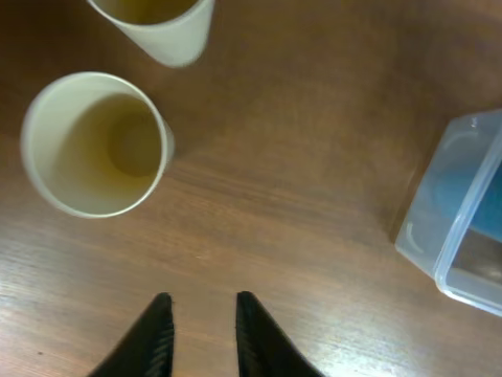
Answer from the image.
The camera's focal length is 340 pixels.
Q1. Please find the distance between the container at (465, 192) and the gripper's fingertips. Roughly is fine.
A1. The straight-line distance between the gripper tips and the container at (465, 192) is 303 millimeters.

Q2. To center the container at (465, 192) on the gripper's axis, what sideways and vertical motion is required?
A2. In the gripper's frame, pointing the fingers straight at the container at (465, 192) calls for a shift of 226 millimeters right and 60 millimeters down.

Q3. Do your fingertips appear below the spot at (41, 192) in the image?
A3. Yes.

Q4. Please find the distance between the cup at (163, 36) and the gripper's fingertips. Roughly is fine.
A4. The straight-line distance between the gripper tips and the cup at (163, 36) is 189 millimeters.

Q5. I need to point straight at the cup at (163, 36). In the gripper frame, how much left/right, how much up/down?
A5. To line the gripper up with the cup at (163, 36) in its own frame, it should move 29 millimeters left and 64 millimeters up.

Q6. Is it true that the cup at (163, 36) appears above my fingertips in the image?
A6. Yes.

